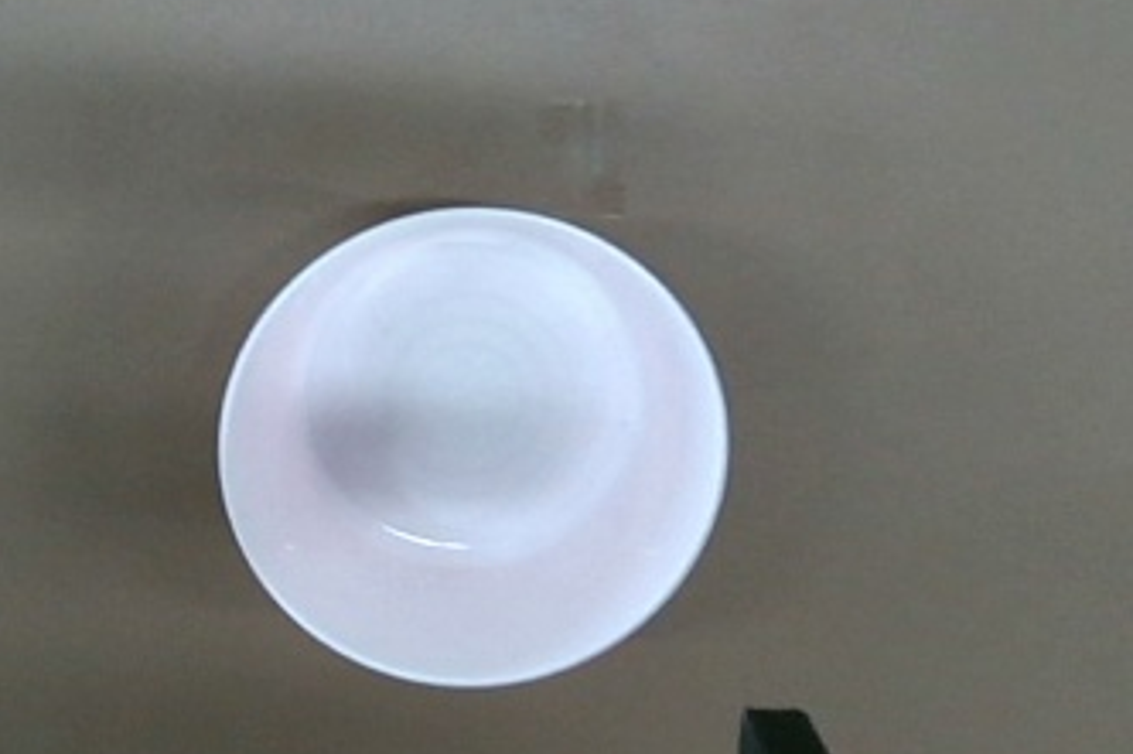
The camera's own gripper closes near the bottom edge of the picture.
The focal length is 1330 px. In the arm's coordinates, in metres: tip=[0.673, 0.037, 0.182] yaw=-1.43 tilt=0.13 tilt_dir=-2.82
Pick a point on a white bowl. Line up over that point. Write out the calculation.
White bowl: at (476, 424)
Spot straight below the gripper: (379, 314)
Offset right in the picture ~ 0.025 m
Offset up in the picture ~ -0.031 m
Picture right, in the arm's axes = (cos(yaw), sin(yaw)) = (cos(-1.43), sin(-1.43)) = (0.140, -0.990)
Picture up, in the arm's axes = (-sin(yaw), cos(yaw)) = (0.990, 0.140)
Move = offset right * picture right + offset up * picture up = 0.025 * (0.140, -0.990) + (-0.031) * (0.990, 0.140) = (-0.027, -0.029) m
Goal = tip + move = (0.673, 0.037) + (-0.027, -0.029) = (0.646, 0.008) m
Length of the move = sqrt((-0.027)**2 + (-0.029)**2) = 0.040 m
Lined up to begin with (within 0.02 m)? 0.040 >= 0.02, so no
